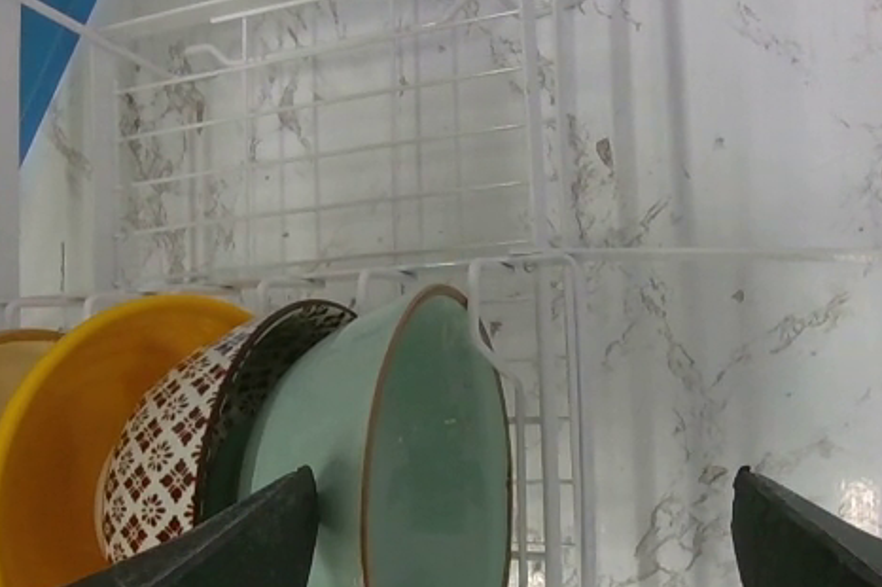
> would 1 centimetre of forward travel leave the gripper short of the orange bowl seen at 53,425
Yes
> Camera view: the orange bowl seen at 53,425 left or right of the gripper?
Left
